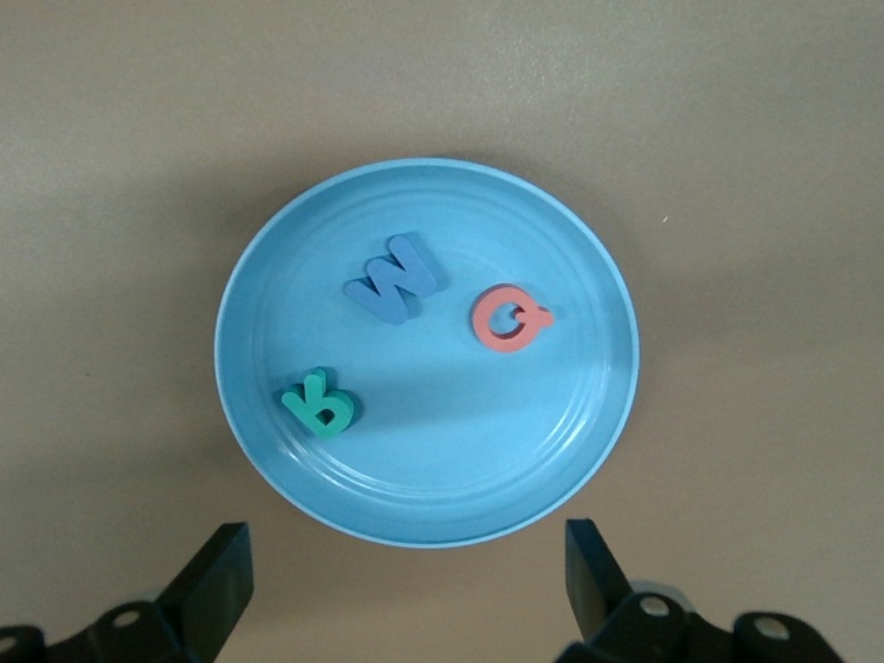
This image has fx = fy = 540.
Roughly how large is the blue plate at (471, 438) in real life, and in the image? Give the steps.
True span ≈ 19.4 cm
Edge pixels: (216, 352), (638, 352)
Span in the image = 638 - 216 = 422 px
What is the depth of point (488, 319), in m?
0.256
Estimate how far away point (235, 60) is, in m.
0.226
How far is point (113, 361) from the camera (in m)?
0.271
